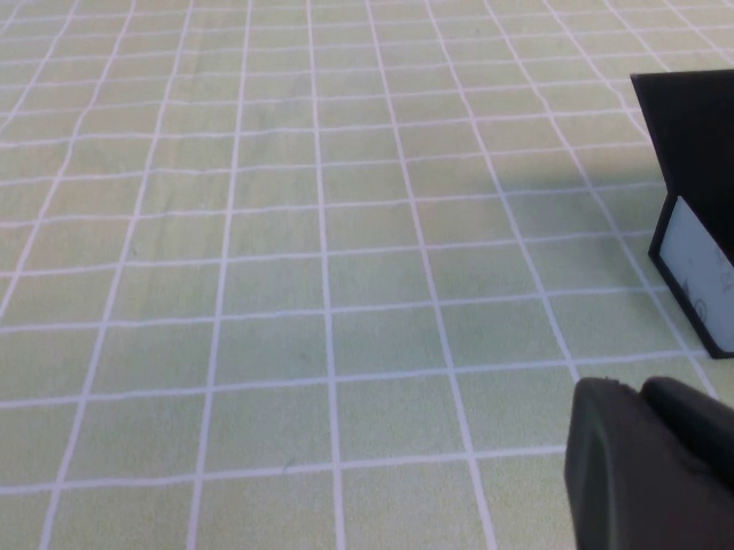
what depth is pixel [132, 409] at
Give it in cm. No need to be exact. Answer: 28 centimeters
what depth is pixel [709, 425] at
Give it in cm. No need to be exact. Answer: 9 centimeters
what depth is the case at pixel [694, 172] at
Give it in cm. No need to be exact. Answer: 30 centimeters
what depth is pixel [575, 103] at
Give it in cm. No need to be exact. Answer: 46 centimeters
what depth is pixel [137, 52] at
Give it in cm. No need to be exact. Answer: 53 centimeters
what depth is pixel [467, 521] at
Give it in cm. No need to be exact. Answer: 24 centimeters
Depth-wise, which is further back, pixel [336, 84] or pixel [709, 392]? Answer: Pixel [336, 84]
